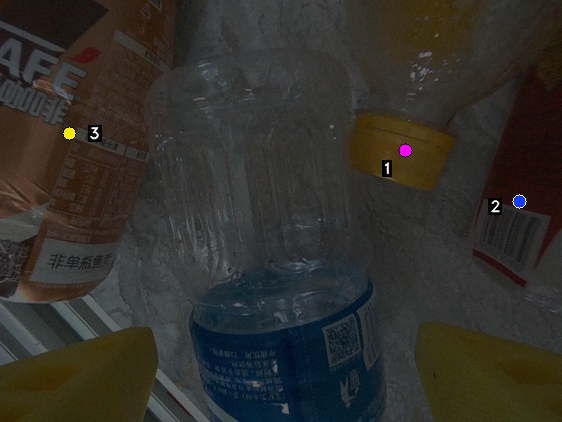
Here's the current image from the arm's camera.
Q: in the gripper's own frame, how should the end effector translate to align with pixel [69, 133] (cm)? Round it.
6 centimeters to the left / 5 centimeters up.
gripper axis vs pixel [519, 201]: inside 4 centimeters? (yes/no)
No.
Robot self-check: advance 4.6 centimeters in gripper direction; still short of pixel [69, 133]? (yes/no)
No.
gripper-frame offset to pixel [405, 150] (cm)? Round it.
3 centimeters to the right / 5 centimeters up / 3 centimeters forward.
